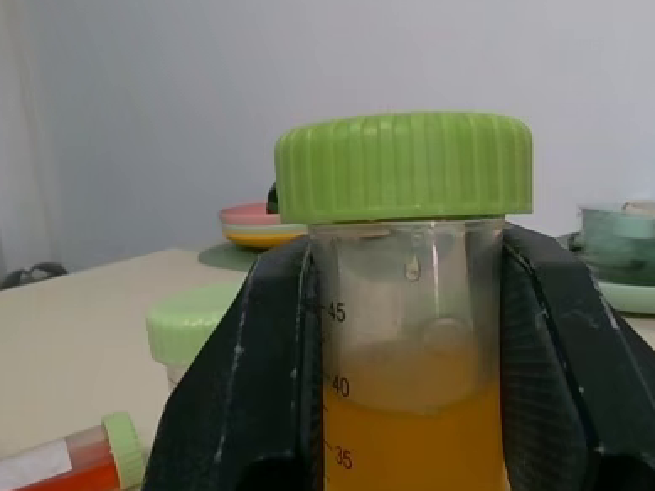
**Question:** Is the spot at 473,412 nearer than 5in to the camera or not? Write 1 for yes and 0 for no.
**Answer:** 1

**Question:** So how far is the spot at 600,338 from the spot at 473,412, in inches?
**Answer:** 0.9in

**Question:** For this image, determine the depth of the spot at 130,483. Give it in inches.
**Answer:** 12.1in

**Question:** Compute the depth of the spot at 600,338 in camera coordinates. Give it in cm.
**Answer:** 7.0cm

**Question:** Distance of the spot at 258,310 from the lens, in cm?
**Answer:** 7.7cm

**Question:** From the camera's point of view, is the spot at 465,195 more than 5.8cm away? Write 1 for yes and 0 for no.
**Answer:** 1

